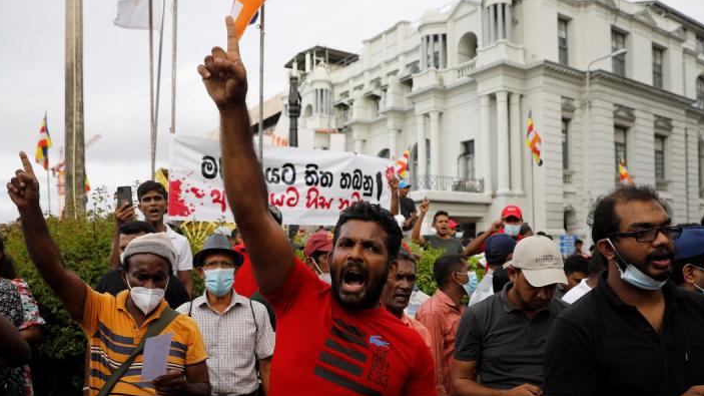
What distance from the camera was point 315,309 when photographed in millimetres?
2176

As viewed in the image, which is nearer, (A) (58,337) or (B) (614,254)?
(B) (614,254)

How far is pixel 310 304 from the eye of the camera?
2186 mm

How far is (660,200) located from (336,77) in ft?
132

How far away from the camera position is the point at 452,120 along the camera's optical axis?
2913cm

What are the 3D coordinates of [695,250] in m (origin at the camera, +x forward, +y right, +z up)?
(3.47, 2.08, -0.32)

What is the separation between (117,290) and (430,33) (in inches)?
1145

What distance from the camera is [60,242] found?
5.52 metres

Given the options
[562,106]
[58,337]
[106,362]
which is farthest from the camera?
[562,106]

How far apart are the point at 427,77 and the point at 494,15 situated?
445cm

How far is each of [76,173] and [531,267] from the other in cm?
813

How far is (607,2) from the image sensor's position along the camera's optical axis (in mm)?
27981

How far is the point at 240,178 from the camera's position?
6.32 feet

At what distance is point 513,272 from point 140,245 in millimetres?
2301

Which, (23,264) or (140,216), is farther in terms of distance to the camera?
(140,216)

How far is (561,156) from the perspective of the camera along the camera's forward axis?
2584cm

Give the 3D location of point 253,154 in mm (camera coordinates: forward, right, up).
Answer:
(1967, -338, 148)

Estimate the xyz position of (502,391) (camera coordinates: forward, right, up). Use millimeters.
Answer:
(3206, 846, -1089)

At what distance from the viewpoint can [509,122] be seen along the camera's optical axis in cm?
2609

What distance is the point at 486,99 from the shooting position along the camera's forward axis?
86.8 feet

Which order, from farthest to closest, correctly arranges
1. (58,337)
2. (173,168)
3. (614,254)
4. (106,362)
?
(173,168) > (58,337) > (106,362) > (614,254)

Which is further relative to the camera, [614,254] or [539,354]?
[539,354]

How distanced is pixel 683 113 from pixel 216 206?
32320mm
